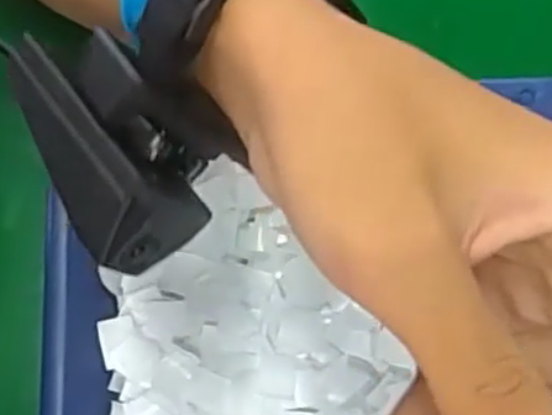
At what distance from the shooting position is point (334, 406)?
0.319 m

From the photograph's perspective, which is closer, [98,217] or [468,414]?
[468,414]

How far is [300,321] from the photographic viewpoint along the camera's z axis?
1.094 ft

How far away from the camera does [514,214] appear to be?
0.167 m

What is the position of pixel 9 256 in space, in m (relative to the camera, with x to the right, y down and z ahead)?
(-0.119, 0.022, 0.353)

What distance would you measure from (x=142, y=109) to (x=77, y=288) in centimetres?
13.6

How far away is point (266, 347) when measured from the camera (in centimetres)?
32.9

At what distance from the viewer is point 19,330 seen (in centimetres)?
34.9

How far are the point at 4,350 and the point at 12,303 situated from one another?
21 mm

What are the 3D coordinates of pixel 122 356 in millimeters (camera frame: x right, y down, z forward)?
(-63, 61, 321)

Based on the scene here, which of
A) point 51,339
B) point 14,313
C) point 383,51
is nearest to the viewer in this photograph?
point 383,51

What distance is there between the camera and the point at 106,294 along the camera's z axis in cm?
32.5

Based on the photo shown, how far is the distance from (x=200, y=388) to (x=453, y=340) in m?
0.190

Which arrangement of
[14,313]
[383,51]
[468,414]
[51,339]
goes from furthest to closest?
[14,313], [51,339], [383,51], [468,414]

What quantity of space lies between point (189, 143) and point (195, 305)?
0.134m

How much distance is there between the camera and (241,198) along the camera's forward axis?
35.5 centimetres

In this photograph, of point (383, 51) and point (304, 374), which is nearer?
point (383, 51)

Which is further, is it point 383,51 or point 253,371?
point 253,371

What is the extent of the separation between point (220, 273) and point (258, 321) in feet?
0.089

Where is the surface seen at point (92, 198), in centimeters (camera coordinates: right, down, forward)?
(-4.7, -0.2, 20.6)

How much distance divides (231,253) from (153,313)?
0.145ft

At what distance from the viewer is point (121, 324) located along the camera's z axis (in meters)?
0.325

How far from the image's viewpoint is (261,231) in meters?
0.355
